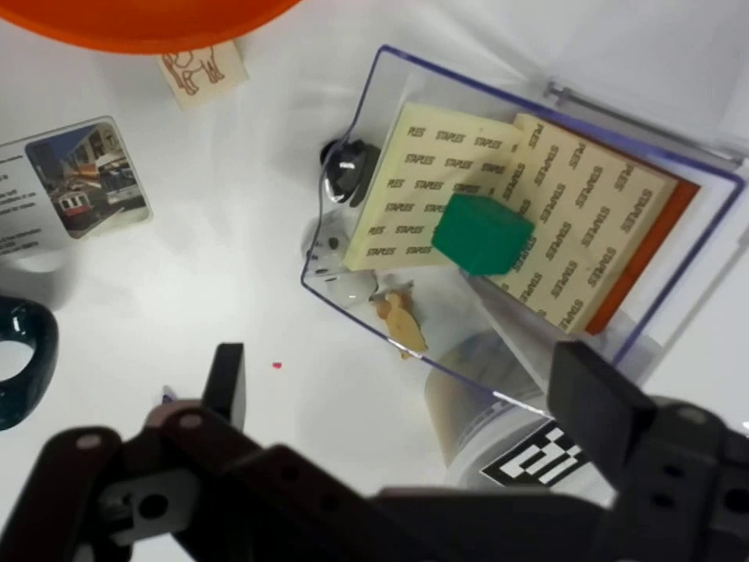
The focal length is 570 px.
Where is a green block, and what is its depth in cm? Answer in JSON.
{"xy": [482, 236], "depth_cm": 27.0}
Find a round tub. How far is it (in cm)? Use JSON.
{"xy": [534, 461], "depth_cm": 32.5}
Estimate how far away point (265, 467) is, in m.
0.094
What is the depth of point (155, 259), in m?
0.304
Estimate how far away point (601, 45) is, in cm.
27.7
